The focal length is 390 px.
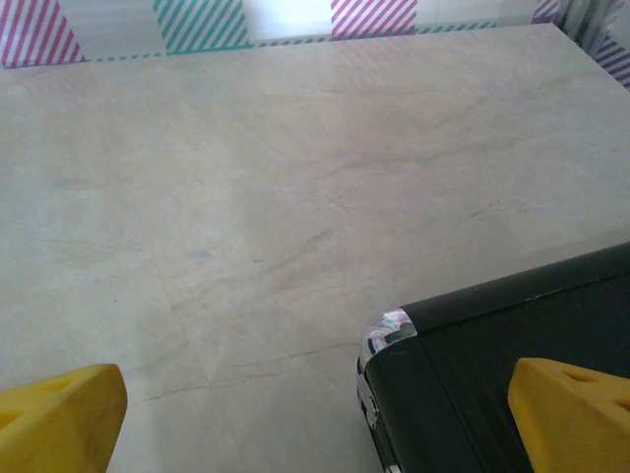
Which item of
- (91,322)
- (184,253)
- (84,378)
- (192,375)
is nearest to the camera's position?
(84,378)

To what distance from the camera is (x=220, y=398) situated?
165mm

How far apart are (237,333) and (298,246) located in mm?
59

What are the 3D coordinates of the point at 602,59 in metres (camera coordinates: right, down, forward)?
(0.284, -0.173, 0.373)

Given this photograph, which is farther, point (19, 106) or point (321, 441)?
point (19, 106)

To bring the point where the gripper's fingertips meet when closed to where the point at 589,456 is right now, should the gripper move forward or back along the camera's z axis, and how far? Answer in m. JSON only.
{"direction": "back", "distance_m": 0.024}

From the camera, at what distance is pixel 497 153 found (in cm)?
25.9

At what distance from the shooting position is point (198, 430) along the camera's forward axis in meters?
0.157

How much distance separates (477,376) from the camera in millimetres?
100

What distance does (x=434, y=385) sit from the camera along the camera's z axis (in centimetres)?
10.0

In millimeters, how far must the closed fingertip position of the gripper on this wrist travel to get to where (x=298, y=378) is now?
81

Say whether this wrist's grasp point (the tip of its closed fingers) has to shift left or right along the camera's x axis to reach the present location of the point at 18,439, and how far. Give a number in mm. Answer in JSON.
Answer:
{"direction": "left", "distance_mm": 49}

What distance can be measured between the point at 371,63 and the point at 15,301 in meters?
0.320

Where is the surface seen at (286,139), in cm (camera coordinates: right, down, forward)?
(-1.7, -7.2, 28.2)

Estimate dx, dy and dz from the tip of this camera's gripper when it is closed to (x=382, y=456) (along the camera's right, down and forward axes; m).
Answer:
(0.021, 0.034, 0.029)

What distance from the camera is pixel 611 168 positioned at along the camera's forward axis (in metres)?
0.243

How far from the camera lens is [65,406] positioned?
7.4 centimetres

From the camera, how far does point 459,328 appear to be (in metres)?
0.108

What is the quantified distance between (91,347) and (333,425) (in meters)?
0.120

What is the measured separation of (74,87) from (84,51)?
0.253ft

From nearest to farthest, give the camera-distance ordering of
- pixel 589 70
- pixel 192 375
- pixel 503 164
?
1. pixel 192 375
2. pixel 503 164
3. pixel 589 70

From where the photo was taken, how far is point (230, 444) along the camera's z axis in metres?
0.153

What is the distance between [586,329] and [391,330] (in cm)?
5.4

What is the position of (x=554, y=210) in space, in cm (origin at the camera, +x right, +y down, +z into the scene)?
(14.2, -1.6, 22.3)

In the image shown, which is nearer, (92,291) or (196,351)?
(196,351)

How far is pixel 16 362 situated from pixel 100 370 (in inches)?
5.34

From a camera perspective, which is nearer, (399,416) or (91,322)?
(399,416)
